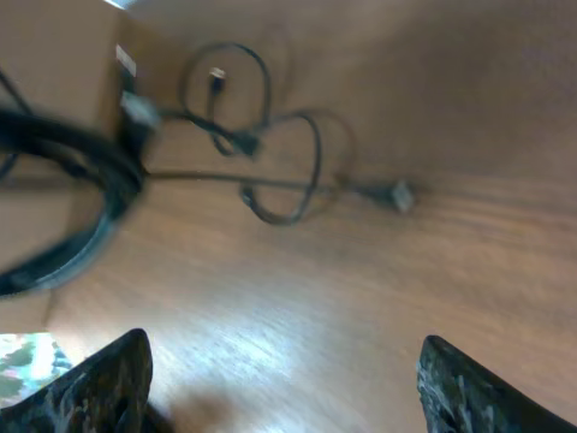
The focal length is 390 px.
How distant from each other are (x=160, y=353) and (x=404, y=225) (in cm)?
40.3

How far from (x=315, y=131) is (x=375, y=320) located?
8.14 inches

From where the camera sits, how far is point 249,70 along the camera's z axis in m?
0.54

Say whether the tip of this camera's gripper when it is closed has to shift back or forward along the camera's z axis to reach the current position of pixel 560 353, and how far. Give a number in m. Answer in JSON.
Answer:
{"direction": "forward", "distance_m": 0.138}

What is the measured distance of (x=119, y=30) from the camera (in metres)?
0.90

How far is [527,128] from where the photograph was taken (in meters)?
0.27

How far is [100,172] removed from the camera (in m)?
0.16

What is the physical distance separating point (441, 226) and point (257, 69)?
0.34 metres

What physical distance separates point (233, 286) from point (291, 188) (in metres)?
0.14

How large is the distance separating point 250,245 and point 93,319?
46.5 centimetres

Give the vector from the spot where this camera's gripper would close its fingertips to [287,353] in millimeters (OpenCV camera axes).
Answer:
(0, 100, 288)

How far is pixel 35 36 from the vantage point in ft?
2.60

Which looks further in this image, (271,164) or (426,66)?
(271,164)

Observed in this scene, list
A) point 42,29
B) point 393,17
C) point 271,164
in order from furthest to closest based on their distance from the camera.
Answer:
point 42,29 > point 271,164 > point 393,17

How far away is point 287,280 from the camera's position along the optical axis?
403 millimetres

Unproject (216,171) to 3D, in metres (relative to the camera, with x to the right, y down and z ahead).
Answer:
(-0.099, -0.063, 0.542)

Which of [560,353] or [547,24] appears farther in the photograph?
[547,24]

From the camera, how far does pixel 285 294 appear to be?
0.40m

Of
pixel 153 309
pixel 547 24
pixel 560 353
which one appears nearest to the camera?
pixel 560 353

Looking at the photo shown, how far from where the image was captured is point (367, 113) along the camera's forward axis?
1.234 feet

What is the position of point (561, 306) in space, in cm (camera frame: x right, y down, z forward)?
(16.8, 5.5, 23.8)

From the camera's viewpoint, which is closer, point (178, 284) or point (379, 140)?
point (379, 140)

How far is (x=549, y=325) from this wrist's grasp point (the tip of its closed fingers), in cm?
22.0

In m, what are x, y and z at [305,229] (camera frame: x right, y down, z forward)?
(0.018, 0.013, 0.400)

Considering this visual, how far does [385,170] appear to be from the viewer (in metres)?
0.35

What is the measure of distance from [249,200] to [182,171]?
188 mm

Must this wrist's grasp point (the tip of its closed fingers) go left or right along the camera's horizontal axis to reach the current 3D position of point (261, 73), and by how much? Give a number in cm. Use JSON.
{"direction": "left", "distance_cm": 3.5}
